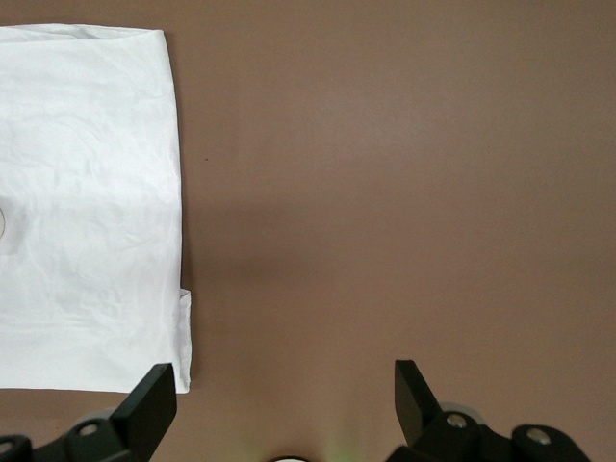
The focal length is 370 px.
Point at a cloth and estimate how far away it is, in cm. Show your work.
Location: (86, 193)
Opposite edges: (95, 26), (95, 390)
Span in the image = 390 - 26 = 364 px
Actual span ≈ 59.2 cm
Distance = focal length * actual span / span in the image = 370 * 59.2 / 364 = 60.2 cm
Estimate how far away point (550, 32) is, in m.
0.552
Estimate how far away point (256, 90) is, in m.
0.572
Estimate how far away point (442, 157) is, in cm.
58.8
